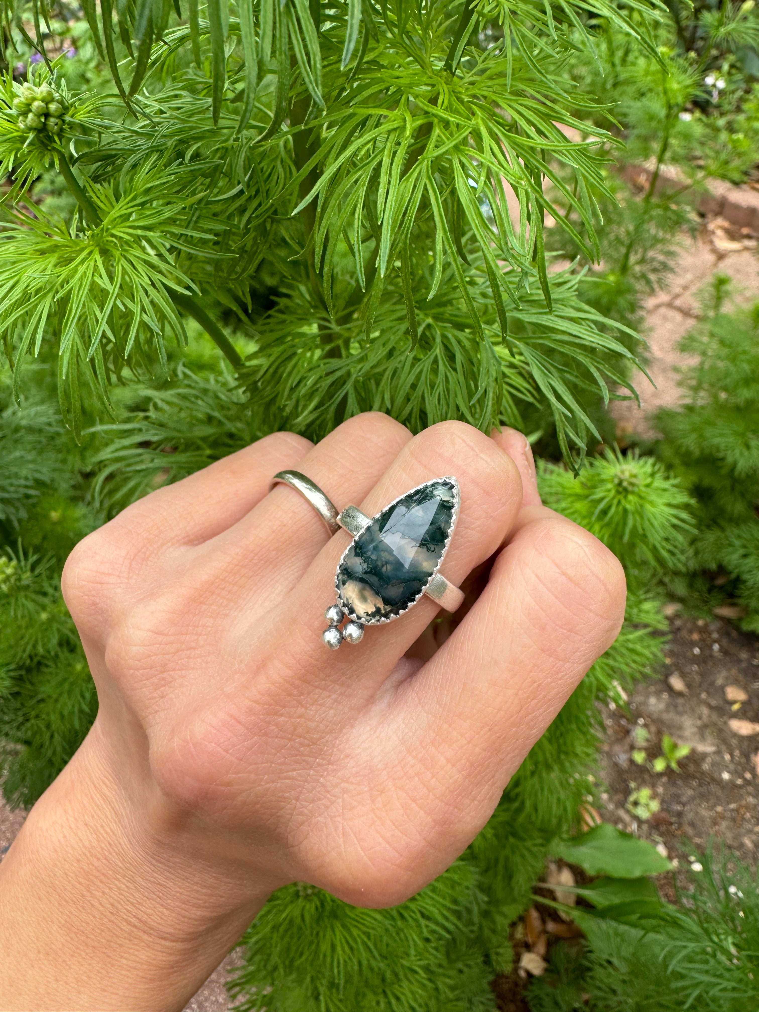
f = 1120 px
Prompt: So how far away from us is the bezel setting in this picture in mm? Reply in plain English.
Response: Estimated at 160 mm.

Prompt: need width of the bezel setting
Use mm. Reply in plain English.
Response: roughly 12 mm

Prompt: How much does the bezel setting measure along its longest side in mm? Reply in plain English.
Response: Around 24 mm long.

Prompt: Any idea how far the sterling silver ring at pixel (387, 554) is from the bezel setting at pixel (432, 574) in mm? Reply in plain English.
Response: The distance is about 7 mm.

